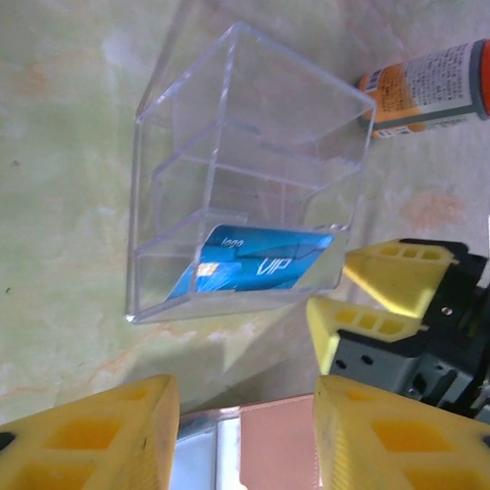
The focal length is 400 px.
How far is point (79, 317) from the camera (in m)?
0.168
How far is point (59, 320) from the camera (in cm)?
16.3
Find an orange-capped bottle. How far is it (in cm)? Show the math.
Location: (445, 80)
Endpoints: (441, 51), (460, 122)
Apparent span = sqrt((460 - 441)**2 + (122 - 51)**2) = 73 px
Real span ~ 5.0 cm
Depth = focal length * real span / apparent span = 400 * 5.0 / 73 = 27.4 cm
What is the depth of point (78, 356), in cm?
16.8
